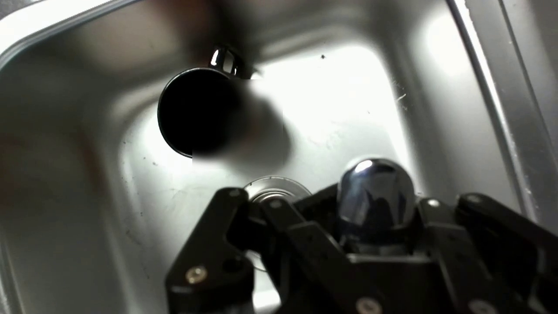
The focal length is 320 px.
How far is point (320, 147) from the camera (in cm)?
39.3
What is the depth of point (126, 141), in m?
0.413
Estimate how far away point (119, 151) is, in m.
0.411
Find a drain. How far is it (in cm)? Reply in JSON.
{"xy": [272, 188], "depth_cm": 40.2}
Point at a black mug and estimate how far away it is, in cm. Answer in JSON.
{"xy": [196, 110], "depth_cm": 30.8}
